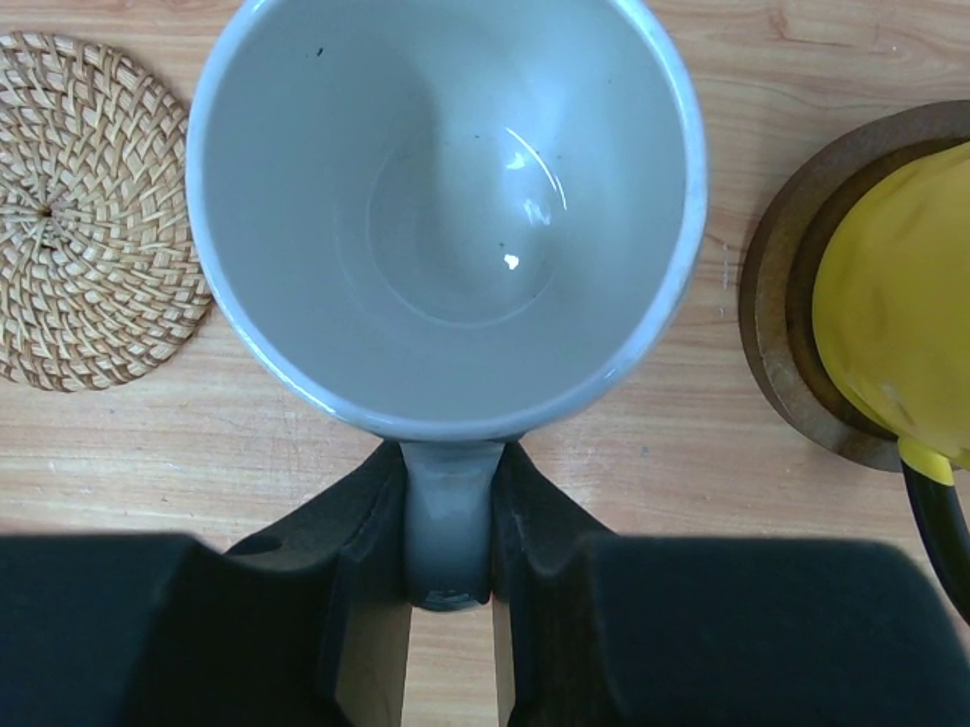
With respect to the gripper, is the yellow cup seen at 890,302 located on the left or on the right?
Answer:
right
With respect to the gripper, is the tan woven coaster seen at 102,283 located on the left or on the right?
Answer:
left
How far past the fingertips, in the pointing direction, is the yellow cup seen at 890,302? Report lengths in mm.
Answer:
15 millimetres
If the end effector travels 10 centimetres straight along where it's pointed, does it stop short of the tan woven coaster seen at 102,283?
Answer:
no
